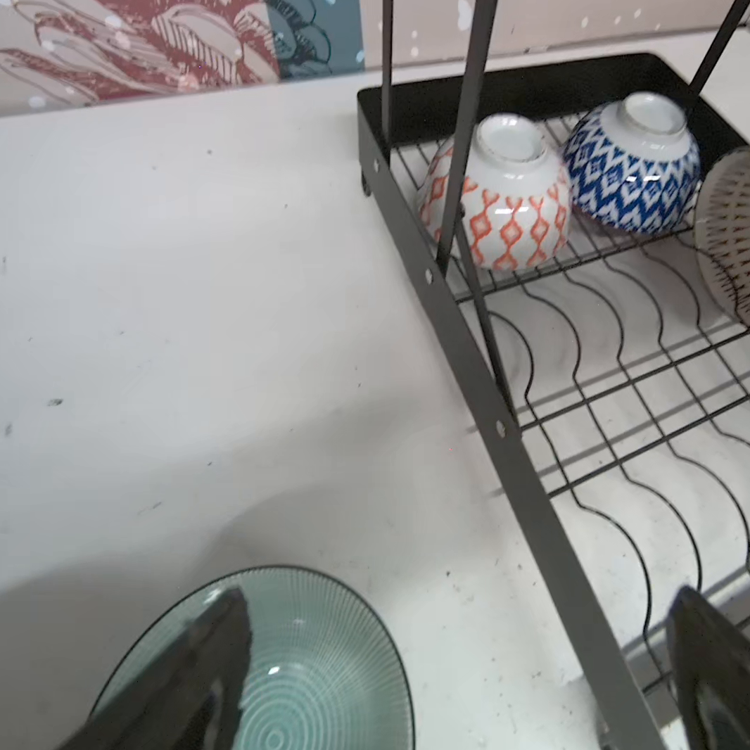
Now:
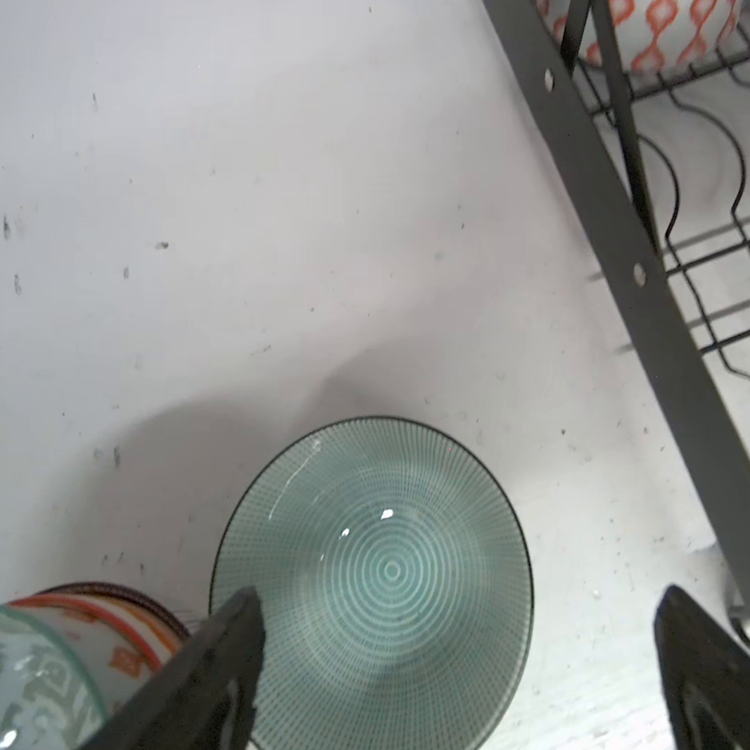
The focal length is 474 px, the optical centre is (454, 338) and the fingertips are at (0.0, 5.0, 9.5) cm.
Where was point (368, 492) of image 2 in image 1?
[255, 650]
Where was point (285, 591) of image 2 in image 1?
out of view
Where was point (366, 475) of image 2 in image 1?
[255, 630]
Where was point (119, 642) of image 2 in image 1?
out of view
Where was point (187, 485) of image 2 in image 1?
[44, 664]
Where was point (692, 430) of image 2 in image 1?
[548, 561]
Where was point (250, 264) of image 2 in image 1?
[146, 420]
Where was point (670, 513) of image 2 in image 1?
[545, 647]
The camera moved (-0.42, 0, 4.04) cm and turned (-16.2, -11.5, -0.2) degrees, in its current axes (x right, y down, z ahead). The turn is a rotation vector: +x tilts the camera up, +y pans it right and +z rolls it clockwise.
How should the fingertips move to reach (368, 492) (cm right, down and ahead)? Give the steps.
In image 1: (255, 650)
Lens distortion: small, but non-square pixels can throw off triangulation
Estimated depth ≈ 21.1 cm
Right of the camera ≈ -3.8 cm
Down from the camera ≈ 6.4 cm
From the fingertips = (right, down, depth) - fingertips = (-3.8, 6.4, 21.1) - (0.0, 5.0, 9.5) = (-3.8, 1.4, 11.6) cm
Is that point where the fingertips would close? no
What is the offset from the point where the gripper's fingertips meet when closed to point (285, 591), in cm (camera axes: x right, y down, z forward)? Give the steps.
In image 1: out of view, so can't triangulate
Estimated depth ≈ 19.7 cm
Right of the camera ≈ -7.0 cm
Down from the camera ≈ 9.9 cm
From the fingertips = (right, down, depth) - fingertips = (-7.0, 9.9, 19.7) - (0.0, 5.0, 9.5) = (-7.0, 4.9, 10.2) cm
Is that point where the fingertips would close? no
